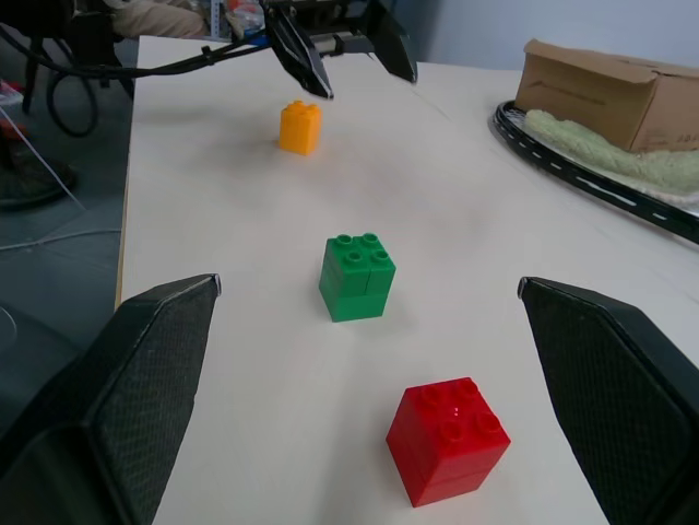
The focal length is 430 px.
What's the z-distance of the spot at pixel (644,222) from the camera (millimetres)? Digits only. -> 385
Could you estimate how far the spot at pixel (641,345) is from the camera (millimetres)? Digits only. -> 64
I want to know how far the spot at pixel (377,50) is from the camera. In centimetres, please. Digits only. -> 33.7
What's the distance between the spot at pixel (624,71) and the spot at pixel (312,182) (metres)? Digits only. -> 0.371
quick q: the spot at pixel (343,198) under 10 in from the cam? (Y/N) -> N.
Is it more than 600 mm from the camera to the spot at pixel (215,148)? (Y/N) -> N.
